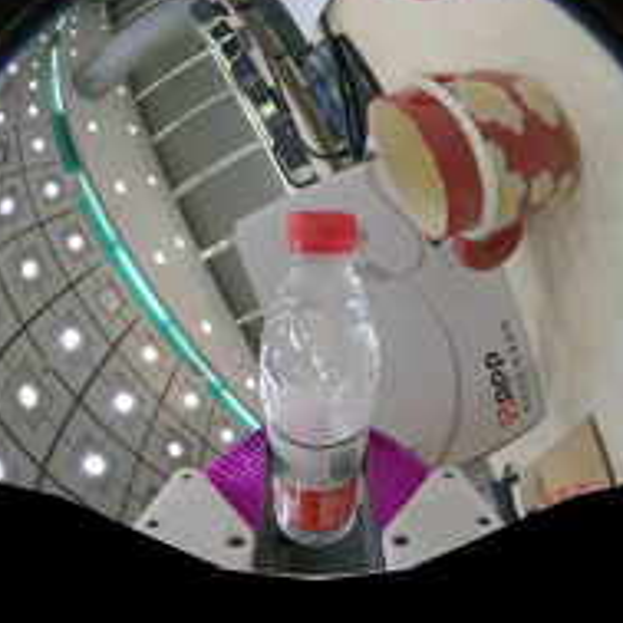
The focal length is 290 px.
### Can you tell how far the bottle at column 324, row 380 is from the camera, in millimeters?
101 millimeters.

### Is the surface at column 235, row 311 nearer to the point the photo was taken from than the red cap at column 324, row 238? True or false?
False.

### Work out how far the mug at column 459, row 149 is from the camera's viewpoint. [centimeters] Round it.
8 centimeters.

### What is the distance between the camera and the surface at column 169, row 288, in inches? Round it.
140 inches.

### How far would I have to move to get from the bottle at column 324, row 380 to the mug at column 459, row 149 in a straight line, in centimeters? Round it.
10 centimeters.

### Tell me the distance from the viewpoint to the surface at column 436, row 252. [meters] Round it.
0.23 meters.

